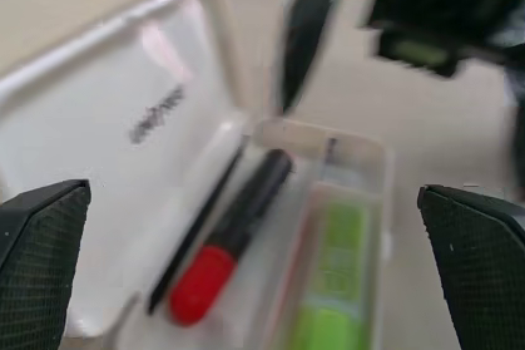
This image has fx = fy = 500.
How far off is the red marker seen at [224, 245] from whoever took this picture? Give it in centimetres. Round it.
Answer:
Approximately 22 centimetres.
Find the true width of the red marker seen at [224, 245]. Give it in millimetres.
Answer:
Approximately 18 millimetres.
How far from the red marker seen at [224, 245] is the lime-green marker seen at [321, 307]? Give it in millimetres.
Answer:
Approximately 50 millimetres.
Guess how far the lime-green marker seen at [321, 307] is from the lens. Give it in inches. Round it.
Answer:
Roughly 8 inches from the viewpoint.
